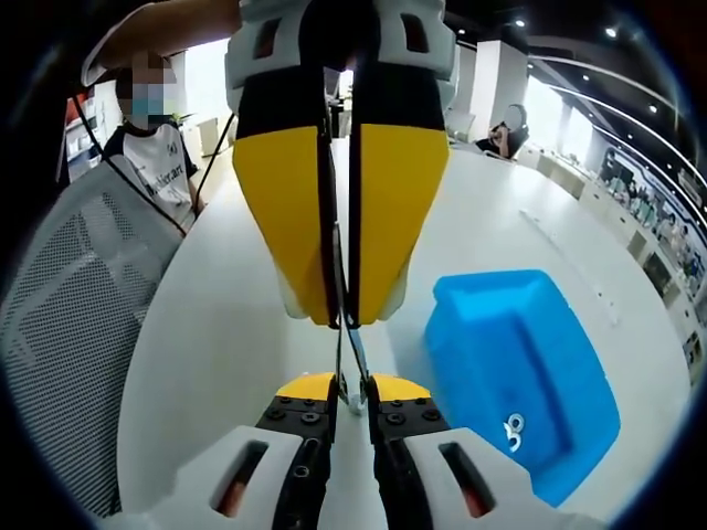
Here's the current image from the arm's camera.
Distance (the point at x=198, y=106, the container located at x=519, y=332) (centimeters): 437
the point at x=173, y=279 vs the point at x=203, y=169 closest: point at x=173, y=279
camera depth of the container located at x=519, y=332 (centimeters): 17
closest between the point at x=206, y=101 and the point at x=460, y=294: point at x=460, y=294
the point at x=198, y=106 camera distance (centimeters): 238
